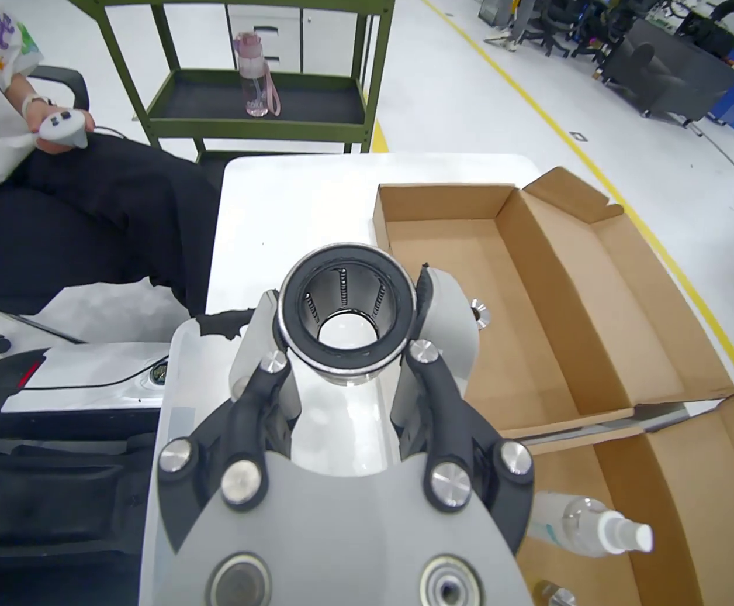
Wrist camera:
By my estimate, the point at <571, 399> is 326mm from the camera.
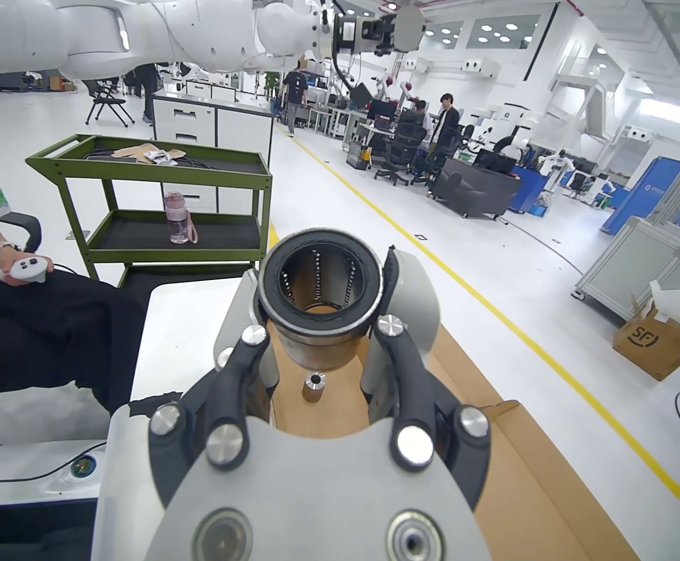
By my estimate, the bushing at pixel <314, 386> is 433mm from the camera.
